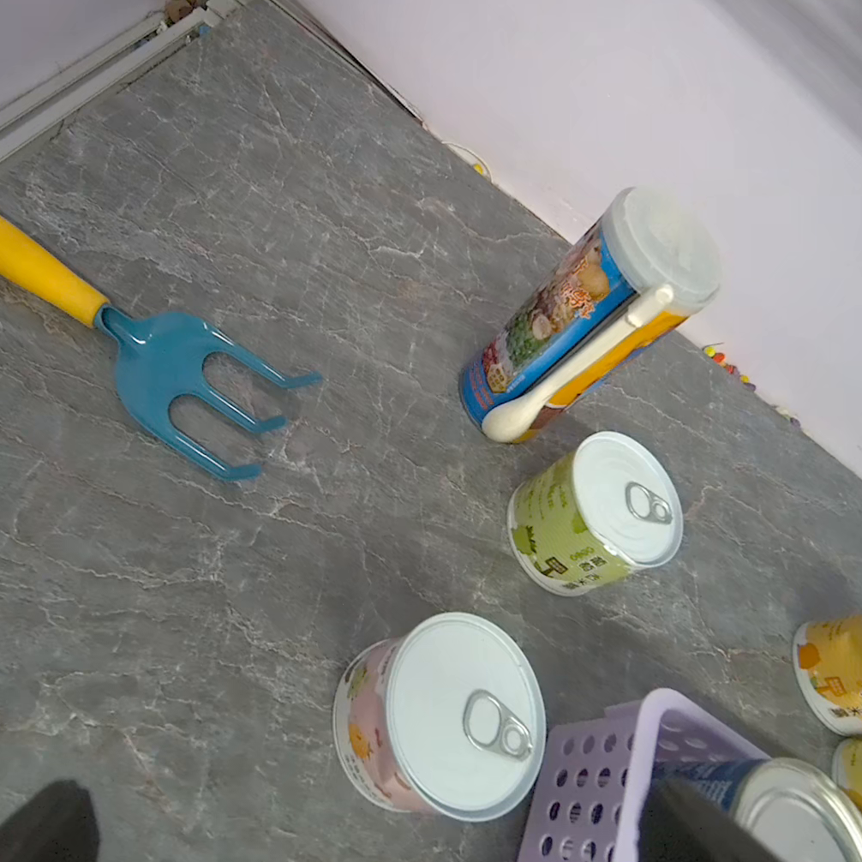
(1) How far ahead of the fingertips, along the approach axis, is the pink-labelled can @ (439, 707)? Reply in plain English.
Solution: Something like 110 mm.
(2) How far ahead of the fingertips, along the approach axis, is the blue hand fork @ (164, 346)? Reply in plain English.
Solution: Something like 241 mm.
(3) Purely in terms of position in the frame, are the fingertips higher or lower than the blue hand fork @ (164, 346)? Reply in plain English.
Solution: The fingertips are lower in the frame.
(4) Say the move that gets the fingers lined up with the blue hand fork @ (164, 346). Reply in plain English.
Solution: Adjust 102 mm to the left and 11 mm up.
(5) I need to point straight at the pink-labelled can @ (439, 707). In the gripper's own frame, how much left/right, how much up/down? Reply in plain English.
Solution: To center the pink-labelled can @ (439, 707) on the tool axis, the gripper moves 33 mm to the right and 95 mm down.
